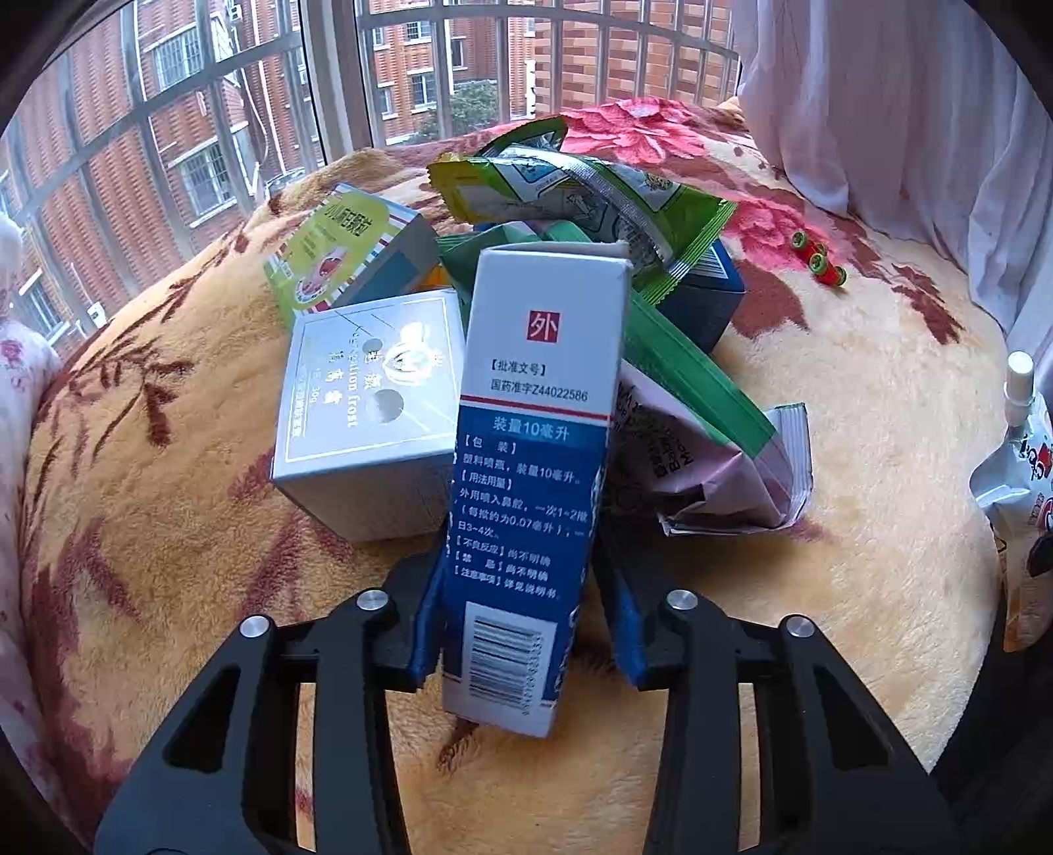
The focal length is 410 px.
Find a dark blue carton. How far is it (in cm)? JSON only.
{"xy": [711, 296], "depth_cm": 18.5}
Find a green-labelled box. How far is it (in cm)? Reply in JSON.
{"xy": [343, 250], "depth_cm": 18.4}
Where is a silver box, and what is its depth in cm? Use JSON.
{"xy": [369, 408], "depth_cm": 10.4}
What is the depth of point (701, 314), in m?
0.20
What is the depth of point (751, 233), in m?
0.32
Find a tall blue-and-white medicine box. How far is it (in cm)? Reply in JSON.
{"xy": [534, 395], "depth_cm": 7.3}
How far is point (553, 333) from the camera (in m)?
0.07
